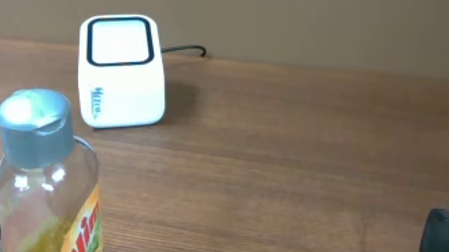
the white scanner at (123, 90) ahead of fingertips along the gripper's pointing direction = 33 cm.
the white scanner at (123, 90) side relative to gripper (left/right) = Left.
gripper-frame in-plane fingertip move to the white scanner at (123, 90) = Left by 9 cm; down by 14 cm.
